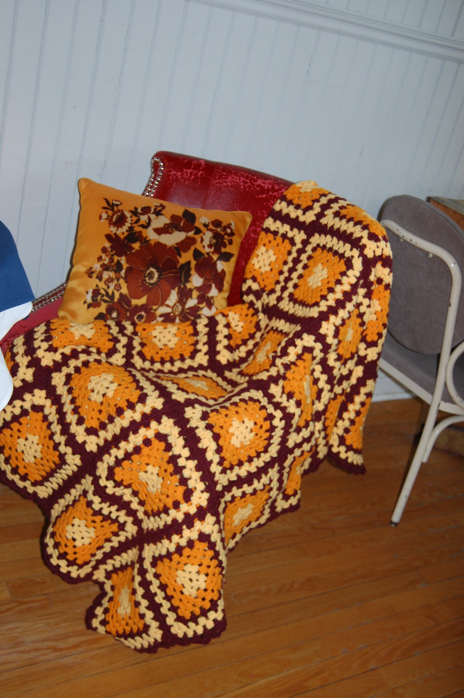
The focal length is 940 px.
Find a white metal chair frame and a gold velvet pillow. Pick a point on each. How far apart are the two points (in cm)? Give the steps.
White metal chair frame: at (440, 373), depth ≈ 231.5 cm
Gold velvet pillow: at (148, 259), depth ≈ 217.8 cm
Offset across the image ≈ 75.9 cm
Depth offset = 231.5 - 217.8 = 13.7 cm
Distance = sqrt(offset across the image^2 + depth offset^2) = sqrt(75.9^2 + 13.7^2) = 77.1 cm
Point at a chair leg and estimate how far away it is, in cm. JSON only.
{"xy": [415, 463], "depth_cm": 245.4}
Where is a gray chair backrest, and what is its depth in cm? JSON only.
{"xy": [422, 275], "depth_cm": 232.9}
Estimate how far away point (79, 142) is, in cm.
240.0
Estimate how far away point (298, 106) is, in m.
2.564
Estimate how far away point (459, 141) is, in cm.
282.0
